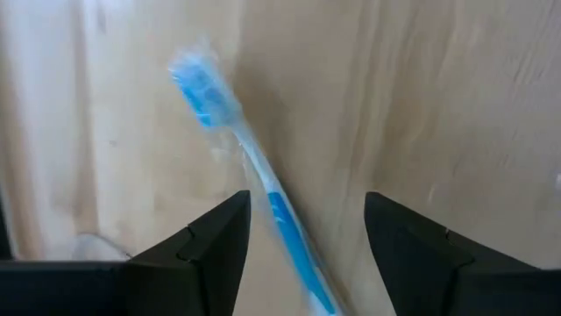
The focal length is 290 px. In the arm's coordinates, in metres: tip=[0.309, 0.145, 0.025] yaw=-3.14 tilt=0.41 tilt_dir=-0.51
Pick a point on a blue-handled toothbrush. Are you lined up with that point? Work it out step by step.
Blue-handled toothbrush: at (265, 178)
Spot straight below the gripper: (320, 197)
Offset right in the picture ~ -0.025 m
Offset up in the picture ~ 0.008 m
Picture right, in the arm's axes = (cos(yaw), sin(yaw)) = (cos(-3.14), sin(-3.14)) = (-1.000, -0.002)
Picture up, in the arm's axes = (-sin(yaw), cos(yaw)) = (0.002, -1.000)
Move = offset right * picture right + offset up * picture up = -0.025 * (-1.000, -0.002) + 0.008 * (0.002, -1.000) = (0.025, -0.008) m
Goal = tip + move = (0.309, 0.145) + (0.025, -0.008) = (0.334, 0.137) m
Distance to move = sqrt(0.025**2 + (-0.008)**2) = 0.026 m
Lined up (within 0.02 m)? 0.026 >= 0.02, so no
